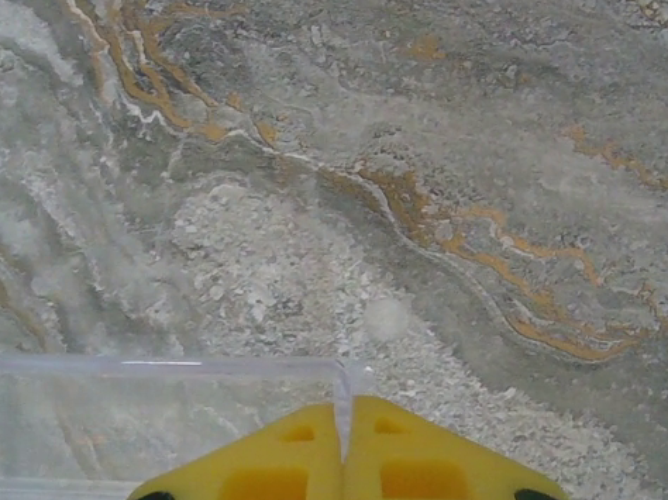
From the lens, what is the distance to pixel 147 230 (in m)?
0.15

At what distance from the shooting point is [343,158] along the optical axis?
0.15 meters

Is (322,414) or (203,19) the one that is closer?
(322,414)

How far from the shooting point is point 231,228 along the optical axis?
15.3 centimetres

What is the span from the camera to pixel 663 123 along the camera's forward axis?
5.65 inches

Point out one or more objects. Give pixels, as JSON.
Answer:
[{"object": "clear plastic rack", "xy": [97, 450]}]

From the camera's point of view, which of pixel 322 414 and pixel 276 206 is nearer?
pixel 322 414

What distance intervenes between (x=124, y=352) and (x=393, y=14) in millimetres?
120

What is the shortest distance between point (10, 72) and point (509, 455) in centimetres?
17.6

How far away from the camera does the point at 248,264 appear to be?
15.3 cm

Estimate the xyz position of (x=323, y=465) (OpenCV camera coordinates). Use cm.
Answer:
(-0.1, 2.7, 7.1)

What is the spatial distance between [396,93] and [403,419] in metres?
0.09

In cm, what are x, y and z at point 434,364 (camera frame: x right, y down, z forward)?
(2.8, 3.1, 15.3)

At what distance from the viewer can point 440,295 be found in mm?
151

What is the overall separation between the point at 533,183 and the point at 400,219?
3.7 cm

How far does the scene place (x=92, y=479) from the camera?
0.528 feet

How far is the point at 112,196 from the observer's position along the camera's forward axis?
6.06 inches

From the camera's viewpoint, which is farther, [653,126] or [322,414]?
[653,126]
